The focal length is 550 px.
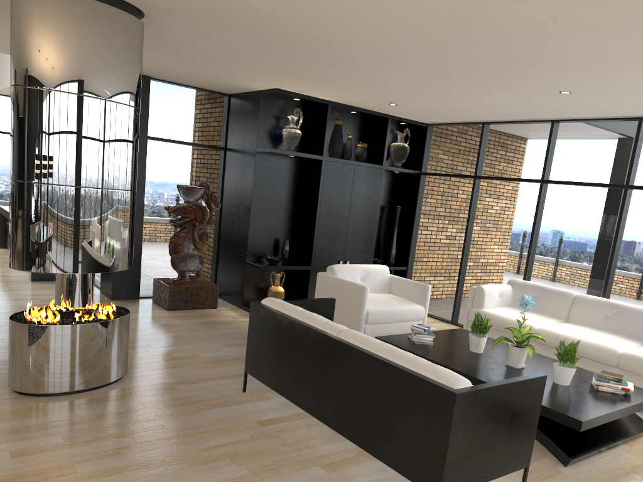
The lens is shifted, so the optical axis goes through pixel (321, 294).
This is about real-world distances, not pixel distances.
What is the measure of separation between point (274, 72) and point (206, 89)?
191cm

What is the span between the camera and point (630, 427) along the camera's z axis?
435cm

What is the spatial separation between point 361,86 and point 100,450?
4312mm

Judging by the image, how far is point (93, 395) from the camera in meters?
4.03

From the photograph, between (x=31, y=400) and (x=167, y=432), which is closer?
(x=167, y=432)

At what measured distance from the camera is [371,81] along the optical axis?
544 cm

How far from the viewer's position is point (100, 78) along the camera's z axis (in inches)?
144

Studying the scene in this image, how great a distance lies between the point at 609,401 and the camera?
410 centimetres

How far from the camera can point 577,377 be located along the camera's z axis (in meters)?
4.62

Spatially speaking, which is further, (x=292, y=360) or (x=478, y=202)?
(x=478, y=202)

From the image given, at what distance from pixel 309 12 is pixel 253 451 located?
2792 mm

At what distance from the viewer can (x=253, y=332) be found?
4.26 meters

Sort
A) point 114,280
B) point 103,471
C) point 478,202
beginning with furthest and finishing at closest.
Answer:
point 478,202, point 114,280, point 103,471

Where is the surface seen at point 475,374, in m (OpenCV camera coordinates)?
(1.22, 0.64, 4.39)

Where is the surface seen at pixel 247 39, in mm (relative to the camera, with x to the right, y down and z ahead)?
(-580, -2003, 4354)

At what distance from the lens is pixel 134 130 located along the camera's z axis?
4024 mm

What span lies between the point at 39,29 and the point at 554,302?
17.8 ft

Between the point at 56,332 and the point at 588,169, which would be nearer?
the point at 56,332

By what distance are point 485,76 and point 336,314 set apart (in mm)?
2684

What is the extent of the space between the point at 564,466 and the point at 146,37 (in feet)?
15.3

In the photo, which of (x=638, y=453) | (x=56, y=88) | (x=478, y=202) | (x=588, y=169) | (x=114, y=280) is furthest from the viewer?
(x=478, y=202)

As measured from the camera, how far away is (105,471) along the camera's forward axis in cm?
306

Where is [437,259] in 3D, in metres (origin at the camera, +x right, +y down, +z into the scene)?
(1.68, -0.50, 7.98)
